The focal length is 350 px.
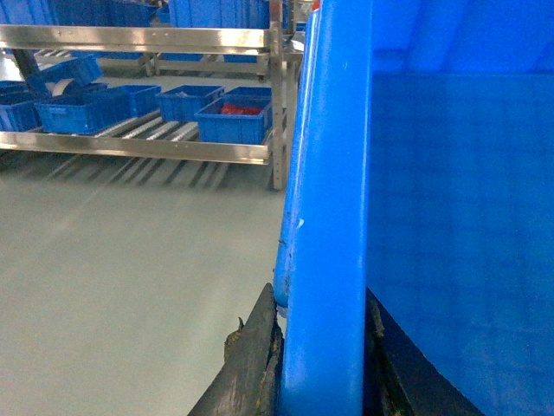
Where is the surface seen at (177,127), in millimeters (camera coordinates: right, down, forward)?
(-661, -536, 2144)

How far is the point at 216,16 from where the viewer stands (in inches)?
56.95

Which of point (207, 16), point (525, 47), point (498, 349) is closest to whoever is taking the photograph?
point (498, 349)

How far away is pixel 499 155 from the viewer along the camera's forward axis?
0.827 feet

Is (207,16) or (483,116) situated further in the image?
(207,16)

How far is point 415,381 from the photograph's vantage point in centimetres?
6.6

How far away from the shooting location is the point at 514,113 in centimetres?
26.2

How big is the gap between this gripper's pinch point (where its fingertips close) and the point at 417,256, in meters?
0.157

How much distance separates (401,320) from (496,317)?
0.058m

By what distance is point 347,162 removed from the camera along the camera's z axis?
8.0 cm

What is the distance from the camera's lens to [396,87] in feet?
0.916

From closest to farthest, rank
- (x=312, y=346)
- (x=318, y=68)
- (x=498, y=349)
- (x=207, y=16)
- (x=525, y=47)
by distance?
1. (x=312, y=346)
2. (x=318, y=68)
3. (x=498, y=349)
4. (x=525, y=47)
5. (x=207, y=16)

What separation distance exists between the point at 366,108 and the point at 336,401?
0.065m

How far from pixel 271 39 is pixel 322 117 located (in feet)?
5.505

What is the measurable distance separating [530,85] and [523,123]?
0.113ft

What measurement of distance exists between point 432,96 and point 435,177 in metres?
0.069

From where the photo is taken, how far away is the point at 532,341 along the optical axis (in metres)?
0.210

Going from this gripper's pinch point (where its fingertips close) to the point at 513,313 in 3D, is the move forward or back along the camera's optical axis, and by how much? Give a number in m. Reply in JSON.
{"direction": "forward", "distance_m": 0.116}

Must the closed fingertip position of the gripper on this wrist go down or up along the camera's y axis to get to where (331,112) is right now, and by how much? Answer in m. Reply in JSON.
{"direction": "up", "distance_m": 0.048}

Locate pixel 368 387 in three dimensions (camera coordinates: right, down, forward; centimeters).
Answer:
(1.8, 3.7, 7.5)

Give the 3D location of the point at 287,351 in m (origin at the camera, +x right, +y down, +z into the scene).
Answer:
(0.001, 0.029, 0.075)

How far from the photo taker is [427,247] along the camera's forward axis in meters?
0.236

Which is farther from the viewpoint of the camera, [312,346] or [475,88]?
[475,88]

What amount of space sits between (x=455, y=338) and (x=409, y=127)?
5.96 inches

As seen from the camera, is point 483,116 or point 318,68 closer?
point 318,68

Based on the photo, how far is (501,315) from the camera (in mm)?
216

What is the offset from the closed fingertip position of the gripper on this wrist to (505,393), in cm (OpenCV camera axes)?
(11.7, 8.0, 10.0)
